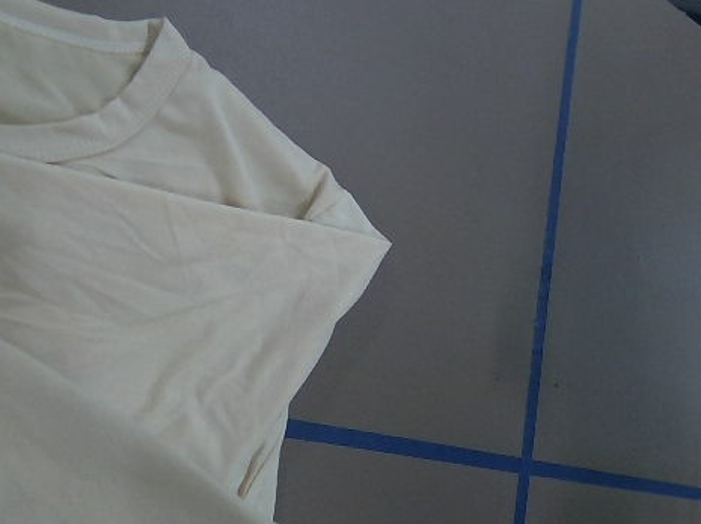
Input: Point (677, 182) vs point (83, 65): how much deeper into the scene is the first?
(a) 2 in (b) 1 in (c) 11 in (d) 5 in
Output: c
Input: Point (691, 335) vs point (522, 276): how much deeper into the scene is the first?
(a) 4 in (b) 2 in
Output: a
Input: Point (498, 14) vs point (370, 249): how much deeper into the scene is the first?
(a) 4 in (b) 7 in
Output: a
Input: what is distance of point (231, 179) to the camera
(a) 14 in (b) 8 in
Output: a
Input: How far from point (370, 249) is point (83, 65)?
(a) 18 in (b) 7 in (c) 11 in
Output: b
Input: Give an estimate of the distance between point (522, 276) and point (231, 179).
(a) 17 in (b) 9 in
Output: b
